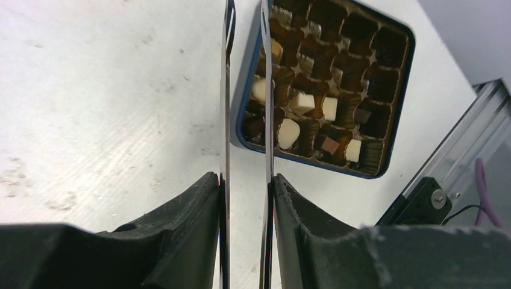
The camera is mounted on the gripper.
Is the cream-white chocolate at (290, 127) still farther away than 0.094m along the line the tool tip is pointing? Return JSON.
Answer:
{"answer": true}
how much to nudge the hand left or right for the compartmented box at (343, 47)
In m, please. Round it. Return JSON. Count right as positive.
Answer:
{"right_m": 0.10}
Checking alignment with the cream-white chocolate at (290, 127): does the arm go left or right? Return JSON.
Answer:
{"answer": "right"}
